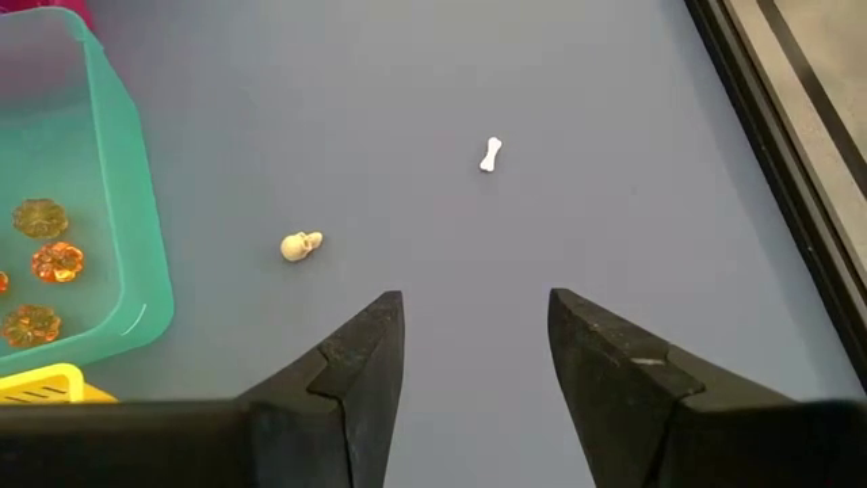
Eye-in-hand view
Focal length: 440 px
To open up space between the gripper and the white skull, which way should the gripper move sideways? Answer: right
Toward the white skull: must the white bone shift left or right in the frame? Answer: left
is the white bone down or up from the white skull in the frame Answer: up
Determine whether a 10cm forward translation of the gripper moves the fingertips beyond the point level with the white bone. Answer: No.
